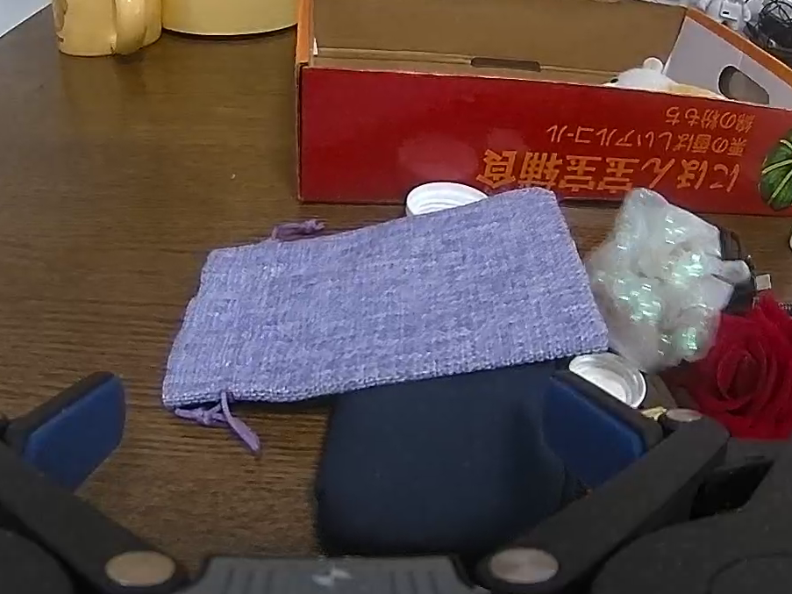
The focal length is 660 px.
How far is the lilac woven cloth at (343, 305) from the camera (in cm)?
22.9
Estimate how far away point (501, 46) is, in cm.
50.3
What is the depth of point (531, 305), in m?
0.194
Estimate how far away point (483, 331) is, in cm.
19.1
